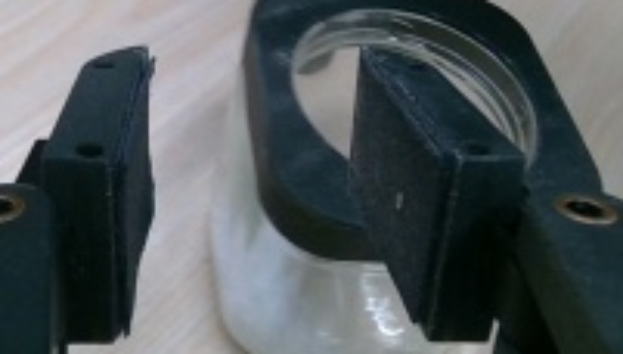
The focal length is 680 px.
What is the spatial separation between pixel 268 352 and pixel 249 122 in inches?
2.88

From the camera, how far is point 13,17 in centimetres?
25.1

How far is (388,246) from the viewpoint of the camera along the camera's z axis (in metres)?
0.096

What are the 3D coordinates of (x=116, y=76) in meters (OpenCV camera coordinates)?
(-0.026, -0.013, 0.086)

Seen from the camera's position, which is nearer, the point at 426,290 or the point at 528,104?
the point at 426,290

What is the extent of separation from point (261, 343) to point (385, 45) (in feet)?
0.291

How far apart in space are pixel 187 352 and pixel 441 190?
0.135m

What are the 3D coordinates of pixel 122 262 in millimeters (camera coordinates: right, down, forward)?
(-22, 10, 78)

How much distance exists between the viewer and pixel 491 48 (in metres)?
0.176

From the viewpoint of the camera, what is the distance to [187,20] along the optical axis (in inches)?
10.76

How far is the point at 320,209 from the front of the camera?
134mm

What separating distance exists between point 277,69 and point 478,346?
117 mm

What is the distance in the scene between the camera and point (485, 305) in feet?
0.283

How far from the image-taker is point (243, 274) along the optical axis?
197mm

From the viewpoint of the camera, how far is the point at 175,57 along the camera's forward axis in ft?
0.851

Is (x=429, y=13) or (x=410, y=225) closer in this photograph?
(x=410, y=225)

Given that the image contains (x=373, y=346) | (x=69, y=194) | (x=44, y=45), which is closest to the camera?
(x=69, y=194)

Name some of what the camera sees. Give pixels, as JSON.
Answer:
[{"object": "jar", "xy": [326, 308]}]
